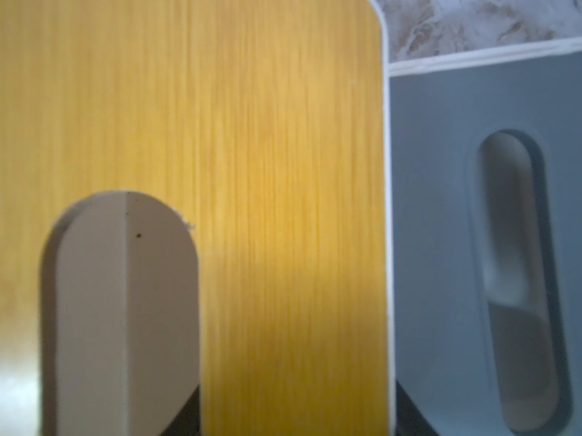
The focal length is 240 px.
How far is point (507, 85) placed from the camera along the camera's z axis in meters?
0.10

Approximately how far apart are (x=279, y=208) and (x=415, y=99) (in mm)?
80

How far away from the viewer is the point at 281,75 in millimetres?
64

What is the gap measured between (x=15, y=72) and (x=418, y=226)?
134 millimetres

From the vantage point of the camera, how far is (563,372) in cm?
9.5

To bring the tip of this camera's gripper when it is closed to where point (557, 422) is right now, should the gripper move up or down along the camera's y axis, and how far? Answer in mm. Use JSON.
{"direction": "down", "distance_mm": 27}

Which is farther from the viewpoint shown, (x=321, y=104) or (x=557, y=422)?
(x=557, y=422)

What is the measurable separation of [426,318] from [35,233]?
0.13m

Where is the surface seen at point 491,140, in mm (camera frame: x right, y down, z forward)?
(86, -31, 102)

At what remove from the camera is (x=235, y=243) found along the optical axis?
0.06m

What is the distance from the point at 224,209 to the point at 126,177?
0.03 meters

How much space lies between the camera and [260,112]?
6.4 cm

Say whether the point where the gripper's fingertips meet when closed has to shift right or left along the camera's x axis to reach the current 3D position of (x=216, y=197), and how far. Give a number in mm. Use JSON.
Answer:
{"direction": "left", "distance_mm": 23}

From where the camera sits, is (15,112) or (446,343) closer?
(15,112)

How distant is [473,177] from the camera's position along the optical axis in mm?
99

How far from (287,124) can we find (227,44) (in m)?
0.03

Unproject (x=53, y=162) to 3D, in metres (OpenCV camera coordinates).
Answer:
(-0.062, -0.014, 0.066)

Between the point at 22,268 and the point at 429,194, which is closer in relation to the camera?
the point at 22,268

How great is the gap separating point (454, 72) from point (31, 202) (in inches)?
5.92

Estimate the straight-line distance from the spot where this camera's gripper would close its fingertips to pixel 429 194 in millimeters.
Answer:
80

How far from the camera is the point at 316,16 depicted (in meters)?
0.06

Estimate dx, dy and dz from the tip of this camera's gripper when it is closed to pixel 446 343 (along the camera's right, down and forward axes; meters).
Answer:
(0.058, -0.004, 0.000)

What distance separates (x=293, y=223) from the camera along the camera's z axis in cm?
6.3

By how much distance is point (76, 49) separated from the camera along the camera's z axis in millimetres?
66

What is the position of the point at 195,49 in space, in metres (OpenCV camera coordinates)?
(-0.025, -0.041, 0.065)
